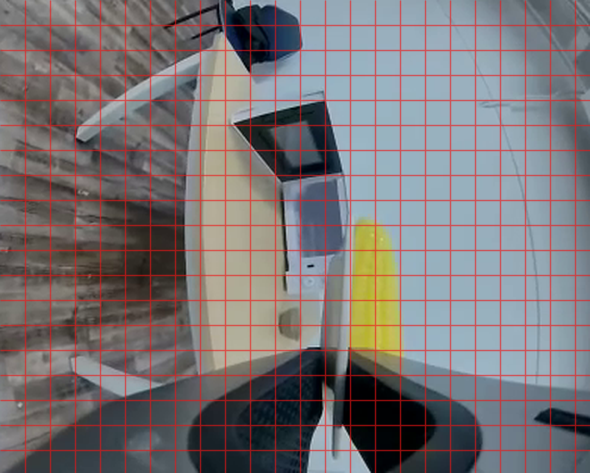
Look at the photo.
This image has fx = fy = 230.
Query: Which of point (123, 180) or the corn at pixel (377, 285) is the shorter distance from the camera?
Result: The corn at pixel (377, 285).
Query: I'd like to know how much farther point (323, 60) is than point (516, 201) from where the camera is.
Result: 42.2cm.
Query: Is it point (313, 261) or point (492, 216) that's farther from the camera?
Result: Point (492, 216).
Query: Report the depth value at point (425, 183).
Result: 114.6cm.
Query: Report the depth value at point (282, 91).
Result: 146.0cm.
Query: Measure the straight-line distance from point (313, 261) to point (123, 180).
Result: 90.9cm.
